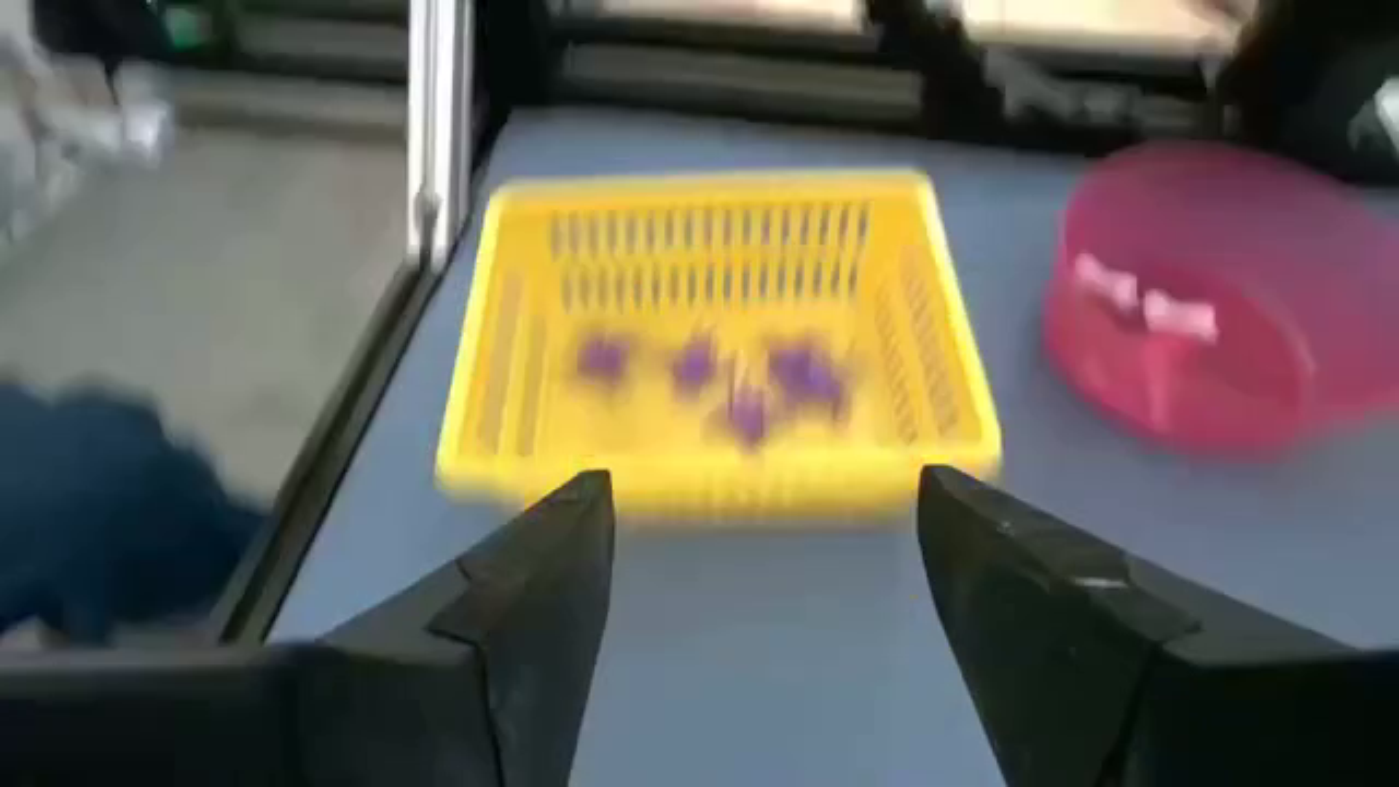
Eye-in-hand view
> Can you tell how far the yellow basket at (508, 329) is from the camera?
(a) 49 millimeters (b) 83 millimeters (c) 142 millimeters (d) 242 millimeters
d
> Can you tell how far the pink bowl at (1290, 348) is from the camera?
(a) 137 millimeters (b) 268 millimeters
b
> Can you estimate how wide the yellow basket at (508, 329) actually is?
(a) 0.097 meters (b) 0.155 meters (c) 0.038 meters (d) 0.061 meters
b
